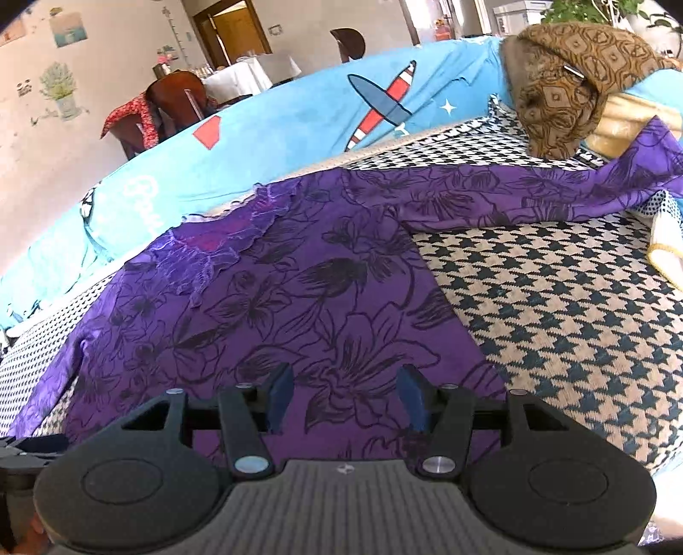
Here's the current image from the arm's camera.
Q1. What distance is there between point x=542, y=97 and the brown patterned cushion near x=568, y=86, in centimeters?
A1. 3.9

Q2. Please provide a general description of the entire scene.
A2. A purple long-sleeved garment with a dark floral pattern is spread out on a surface covered in houndstooth fabric, with a black gripper in the foreground. Behind it is a light blue fabric with a rocket-like design, and a brown patterned textile lies to the right. The background shows a light-coloured wall with decorations, chairs, a table with a white cloth and a doorway.

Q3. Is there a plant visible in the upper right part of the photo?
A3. Yes, a green leafy plant is visible in the upper right.

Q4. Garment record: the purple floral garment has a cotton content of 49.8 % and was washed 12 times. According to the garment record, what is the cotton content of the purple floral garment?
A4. The cotton content of the purple floral garment is 49.8 %.

